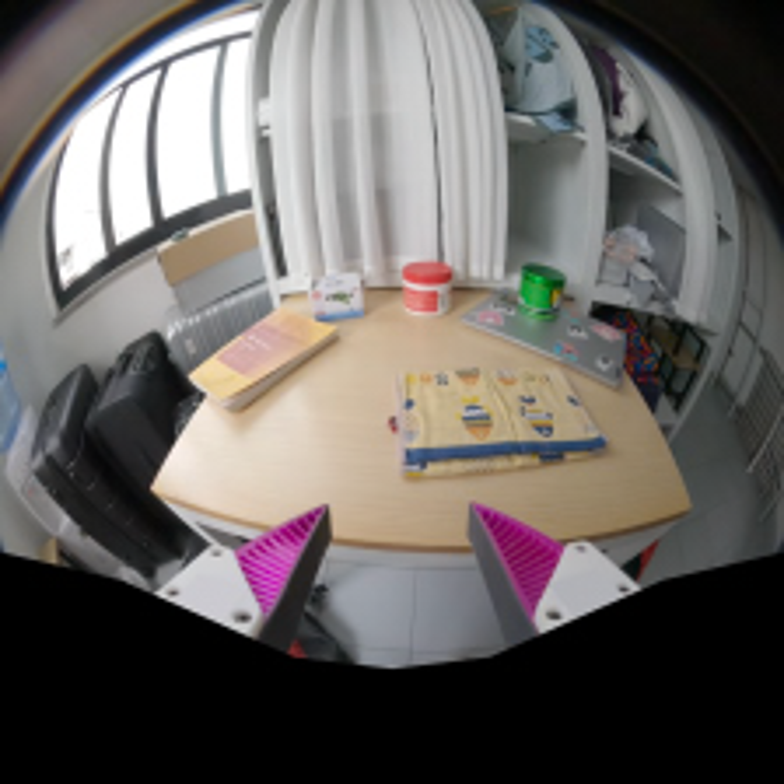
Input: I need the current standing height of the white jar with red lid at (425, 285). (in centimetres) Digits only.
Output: 8.9
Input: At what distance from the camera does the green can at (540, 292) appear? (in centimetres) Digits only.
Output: 50.2
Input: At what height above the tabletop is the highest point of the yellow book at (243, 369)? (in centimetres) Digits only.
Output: 2.7
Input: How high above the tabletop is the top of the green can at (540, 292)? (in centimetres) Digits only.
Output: 10.3
